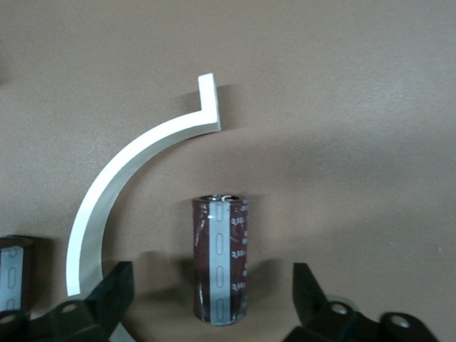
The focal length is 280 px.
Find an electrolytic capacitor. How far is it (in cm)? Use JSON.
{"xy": [221, 260], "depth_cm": 13.3}
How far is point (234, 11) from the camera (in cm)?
15.6
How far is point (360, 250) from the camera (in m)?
0.162
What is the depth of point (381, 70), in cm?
15.8
